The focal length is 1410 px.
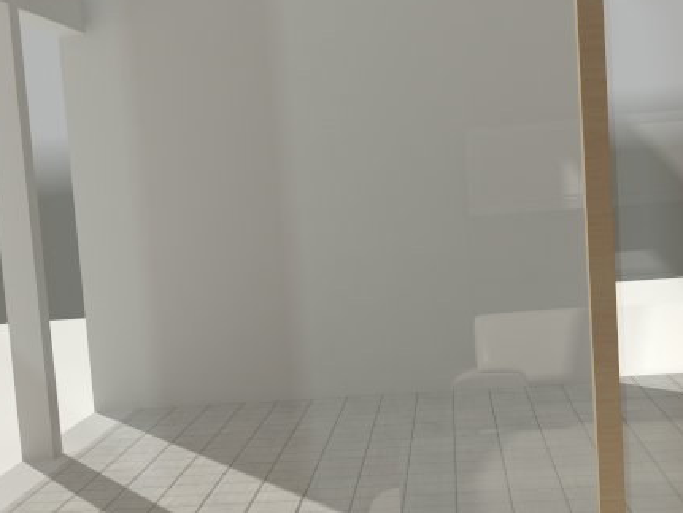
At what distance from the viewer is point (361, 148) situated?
2.89 meters

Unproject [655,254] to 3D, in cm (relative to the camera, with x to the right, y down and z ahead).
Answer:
(62, 0, 284)

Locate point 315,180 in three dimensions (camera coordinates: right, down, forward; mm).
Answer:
(-55, -154, 2901)

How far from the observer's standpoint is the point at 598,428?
9.39 feet

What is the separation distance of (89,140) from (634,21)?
3.65ft

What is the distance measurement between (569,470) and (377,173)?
0.72 m

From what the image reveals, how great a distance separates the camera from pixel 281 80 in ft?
9.50

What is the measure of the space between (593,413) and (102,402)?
40.3 inches

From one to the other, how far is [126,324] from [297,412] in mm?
406

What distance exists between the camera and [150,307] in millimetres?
2942

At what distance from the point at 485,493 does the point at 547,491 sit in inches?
5.0

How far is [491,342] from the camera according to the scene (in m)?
2.89

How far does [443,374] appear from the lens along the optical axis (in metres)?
2.90

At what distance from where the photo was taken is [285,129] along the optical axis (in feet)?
9.52

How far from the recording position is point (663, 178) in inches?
111

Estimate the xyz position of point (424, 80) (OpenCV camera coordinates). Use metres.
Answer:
(0.16, -0.35, 2.87)

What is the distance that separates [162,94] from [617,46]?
2.98ft

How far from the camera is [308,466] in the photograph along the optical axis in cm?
294
